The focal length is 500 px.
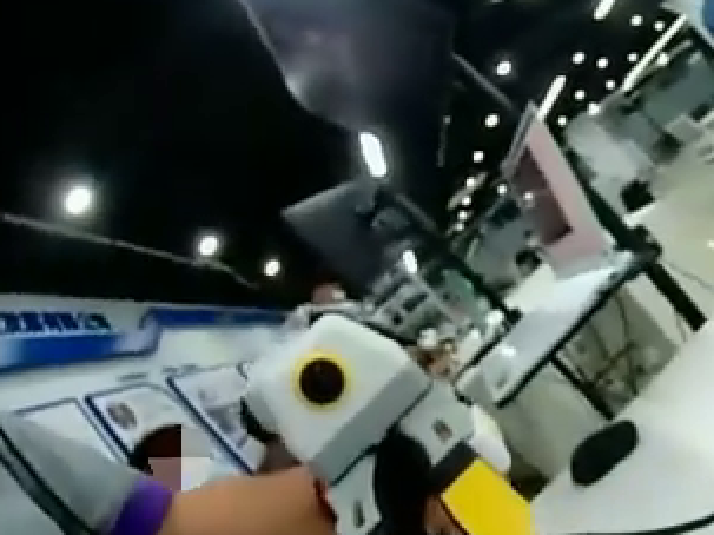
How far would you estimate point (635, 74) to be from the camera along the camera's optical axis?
193.69 inches

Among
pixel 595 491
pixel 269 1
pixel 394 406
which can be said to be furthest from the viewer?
pixel 269 1

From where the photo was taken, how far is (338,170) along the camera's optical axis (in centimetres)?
417.5

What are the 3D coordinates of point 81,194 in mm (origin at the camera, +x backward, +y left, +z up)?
(-2291, 1447, 431)

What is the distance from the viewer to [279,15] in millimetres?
671

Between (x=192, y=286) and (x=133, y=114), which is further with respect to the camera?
(x=192, y=286)

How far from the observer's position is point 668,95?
4691 millimetres

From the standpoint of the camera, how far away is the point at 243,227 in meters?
3.799

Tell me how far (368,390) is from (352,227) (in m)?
1.510

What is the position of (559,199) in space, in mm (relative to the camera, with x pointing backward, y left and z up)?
(-687, -289, 107)

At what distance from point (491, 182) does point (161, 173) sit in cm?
314.5

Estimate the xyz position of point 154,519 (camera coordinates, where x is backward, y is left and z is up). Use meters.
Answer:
(-0.368, 0.189, -0.199)

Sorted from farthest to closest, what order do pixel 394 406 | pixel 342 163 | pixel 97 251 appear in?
pixel 342 163
pixel 97 251
pixel 394 406

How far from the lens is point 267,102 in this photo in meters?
2.958

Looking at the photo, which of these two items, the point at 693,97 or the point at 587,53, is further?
the point at 587,53

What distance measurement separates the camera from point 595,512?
16.63 inches

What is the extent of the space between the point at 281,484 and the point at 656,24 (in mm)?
6373

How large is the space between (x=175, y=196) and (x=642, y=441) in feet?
9.638

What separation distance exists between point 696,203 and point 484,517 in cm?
517.9

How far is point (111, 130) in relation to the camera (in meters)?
2.220

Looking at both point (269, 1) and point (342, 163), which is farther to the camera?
point (342, 163)

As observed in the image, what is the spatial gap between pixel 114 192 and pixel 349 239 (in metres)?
1.554

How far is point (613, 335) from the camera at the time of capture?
79.95 inches
